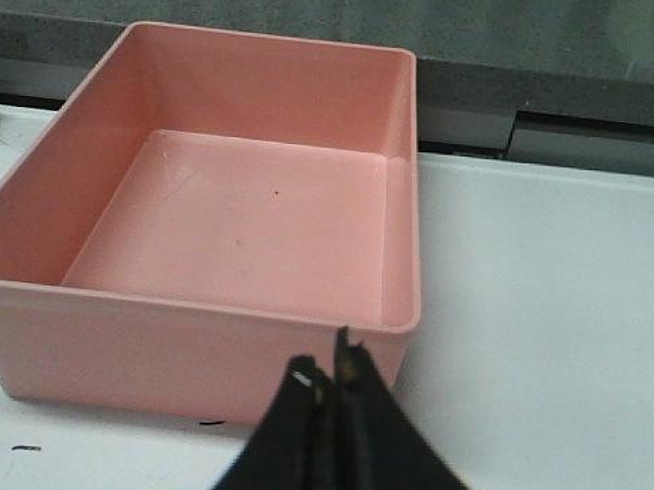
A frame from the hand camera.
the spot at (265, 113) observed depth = 60.1 centimeters
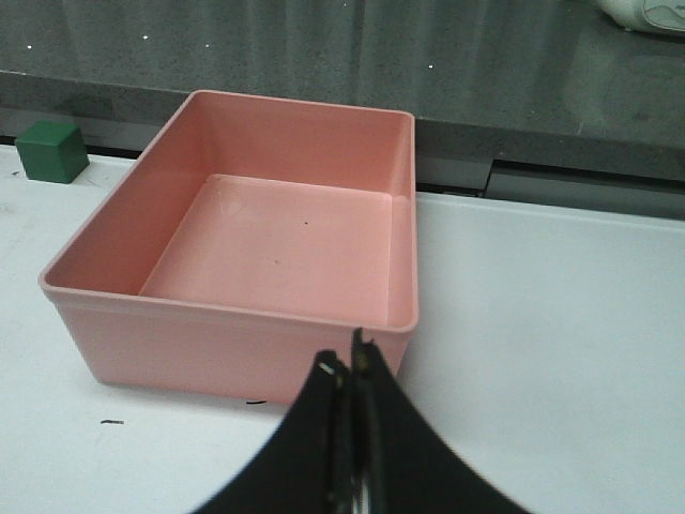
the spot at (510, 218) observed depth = 60.0 centimeters
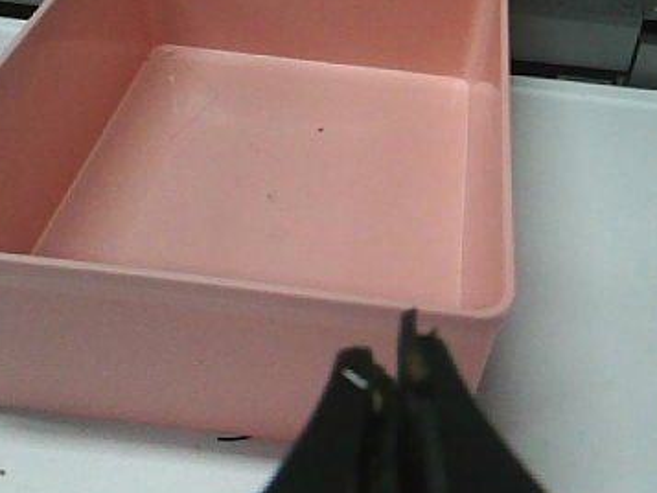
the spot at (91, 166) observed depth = 52.3 centimeters
